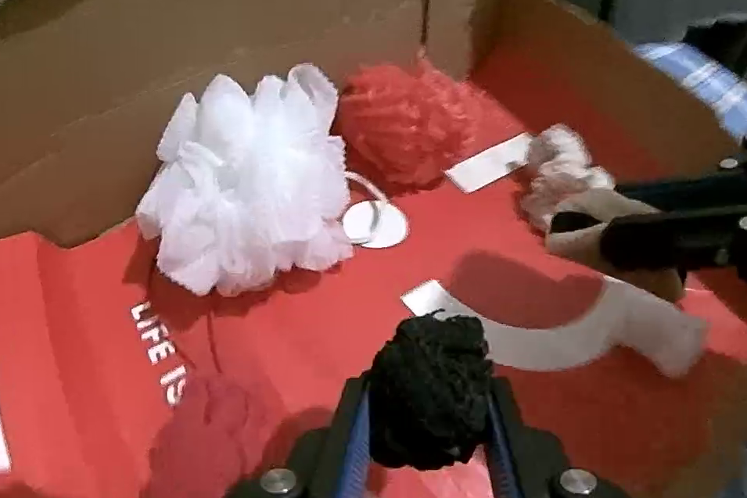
Of the right or left border of the picture, which does the dark red puff at (205, 432) sit away from?
[a] right
[b] left

a

From the camera's view, can you rule out the black knitted puff at (430, 393) being to the left of the dark red puff at (205, 432)?
[a] yes
[b] no

a

